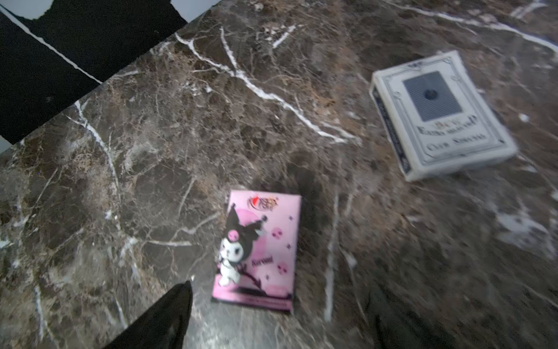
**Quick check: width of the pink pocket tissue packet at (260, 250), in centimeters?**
5.2 centimeters

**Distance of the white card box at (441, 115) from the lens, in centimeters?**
The camera is 14.5 centimeters from the white card box at (441, 115).

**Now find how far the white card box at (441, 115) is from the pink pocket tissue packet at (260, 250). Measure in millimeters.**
Around 160 millimeters.

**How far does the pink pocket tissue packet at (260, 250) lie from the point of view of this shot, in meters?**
Looks like 0.130 meters.

